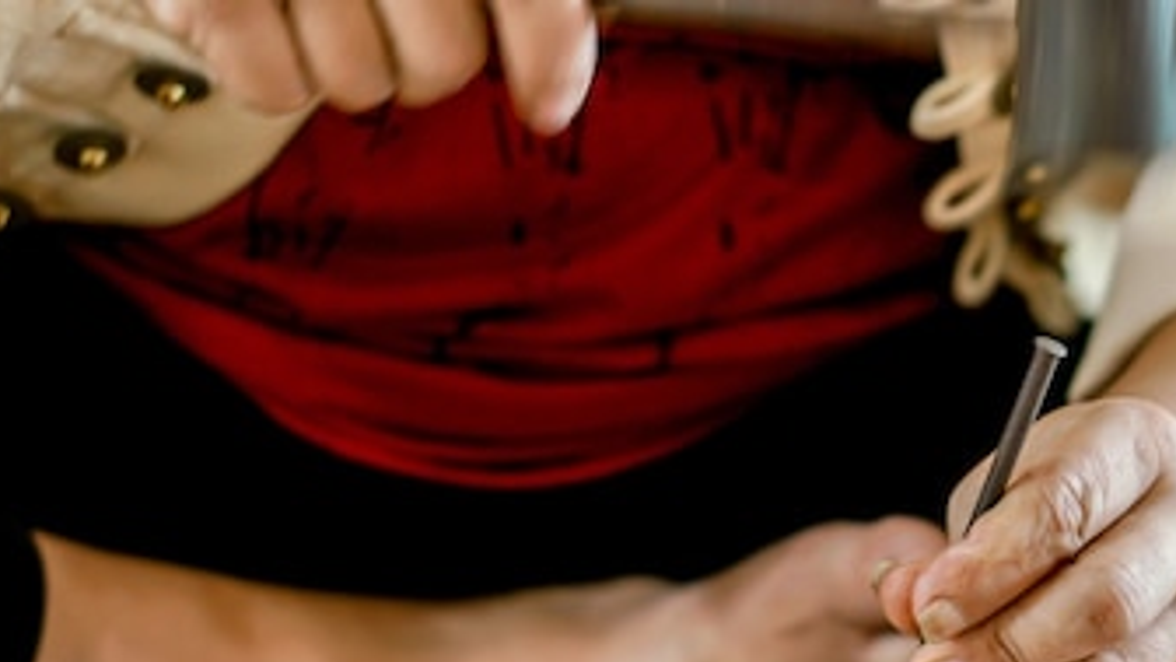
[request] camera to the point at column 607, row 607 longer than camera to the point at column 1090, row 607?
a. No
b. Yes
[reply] b
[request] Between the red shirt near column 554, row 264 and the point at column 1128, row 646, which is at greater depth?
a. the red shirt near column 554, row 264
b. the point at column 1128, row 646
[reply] a
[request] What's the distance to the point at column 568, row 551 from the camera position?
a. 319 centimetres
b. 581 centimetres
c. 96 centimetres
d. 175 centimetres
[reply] d
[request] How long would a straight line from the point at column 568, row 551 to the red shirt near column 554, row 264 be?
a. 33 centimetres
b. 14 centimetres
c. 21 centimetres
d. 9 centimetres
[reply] b
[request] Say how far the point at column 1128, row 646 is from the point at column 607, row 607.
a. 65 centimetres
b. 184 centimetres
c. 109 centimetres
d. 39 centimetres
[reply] d
